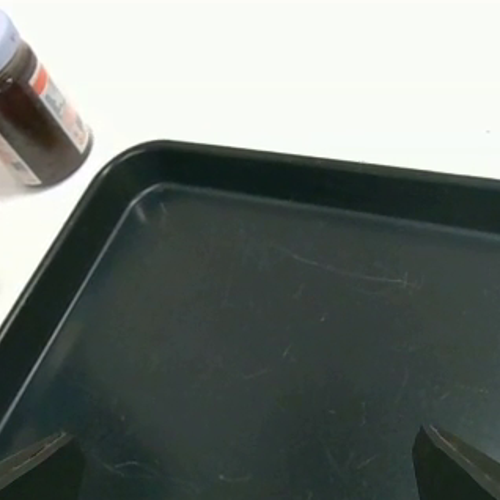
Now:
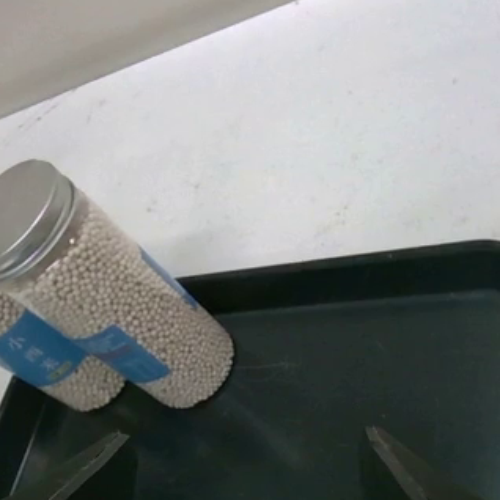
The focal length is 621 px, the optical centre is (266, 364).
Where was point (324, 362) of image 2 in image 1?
[452, 291]
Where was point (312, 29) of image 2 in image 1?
out of view
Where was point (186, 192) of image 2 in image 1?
[301, 59]
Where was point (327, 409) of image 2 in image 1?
[449, 343]
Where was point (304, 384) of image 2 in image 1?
[424, 309]
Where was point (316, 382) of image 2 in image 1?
[439, 311]
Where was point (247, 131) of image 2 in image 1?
[386, 7]
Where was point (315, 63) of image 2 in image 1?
out of view
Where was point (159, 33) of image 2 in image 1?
out of view
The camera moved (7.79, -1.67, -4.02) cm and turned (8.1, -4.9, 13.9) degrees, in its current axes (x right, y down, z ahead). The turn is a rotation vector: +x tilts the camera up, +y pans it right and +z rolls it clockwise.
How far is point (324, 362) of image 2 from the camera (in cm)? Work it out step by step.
In image 1: (452, 291)
Lens distortion: small
Without the rotation = (452, 291) rotated by (-8.1, 4.9, -13.9) degrees = (495, 328)
Shift in x = 495 − 324 = 171 px
Pixels from centre = 495 − 266 = 229 px
Depth = (focal length × move right − pixels from centre × move ahead) ÷ shift = (621 × 7.79 − 229 × (-4.02)) ÷ 171 = (4837.59 − (-920.58)) ÷ 171 = 5758.17 ÷ 171 = 33.7 cm
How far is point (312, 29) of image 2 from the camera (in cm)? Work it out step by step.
In image 1: out of view, so can't triangulate
Estimated depth ≈ 49.8 cm
